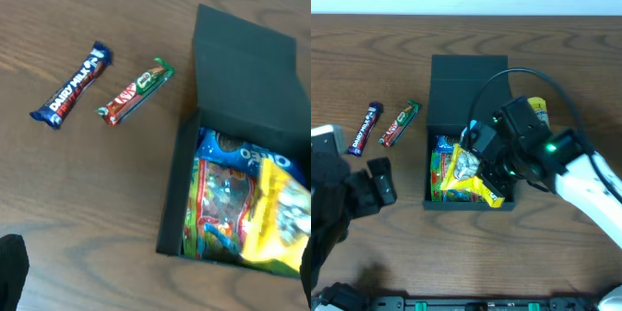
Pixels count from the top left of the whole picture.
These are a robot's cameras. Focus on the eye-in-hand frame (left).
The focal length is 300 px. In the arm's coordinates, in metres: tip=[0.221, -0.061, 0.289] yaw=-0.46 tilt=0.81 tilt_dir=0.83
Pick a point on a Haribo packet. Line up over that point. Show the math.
Haribo packet: at (220, 213)
Going straight down, the gripper lands at: (92, 244)
Offset right in the image ≈ 0.160 m
Offset up in the image ≈ 0.040 m
Image right, in the arm's axes = (cos(yaw), sin(yaw)) = (cos(-0.46), sin(-0.46)) = (0.896, -0.444)
Image up, in the arm's axes = (-sin(yaw), cos(yaw)) = (0.444, 0.896)
Move = offset right * image right + offset up * image up = 0.160 * (0.896, -0.444) + 0.040 * (0.444, 0.896) = (0.161, -0.035) m
Goal = tip + move = (0.221, -0.061) + (0.161, -0.035) = (0.382, -0.096) m
Length of the move = sqrt(0.161^2 + (-0.035)^2) = 0.165 m
Lined up to begin with (within 0.02 m)? 0.165 >= 0.02, so no
